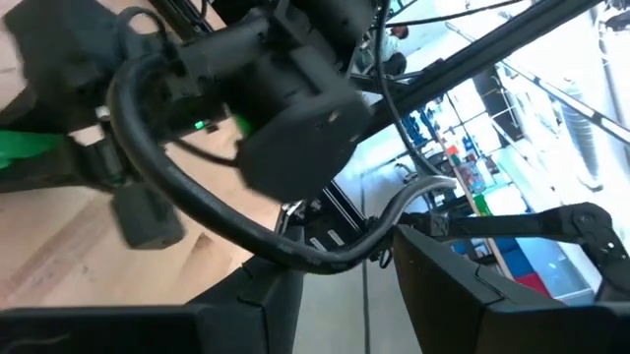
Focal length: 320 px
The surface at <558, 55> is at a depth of 3.69 meters.
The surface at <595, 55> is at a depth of 3.36 meters.
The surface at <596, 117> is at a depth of 3.02 meters.
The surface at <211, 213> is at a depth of 0.07 meters.
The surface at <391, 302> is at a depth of 2.90 meters.
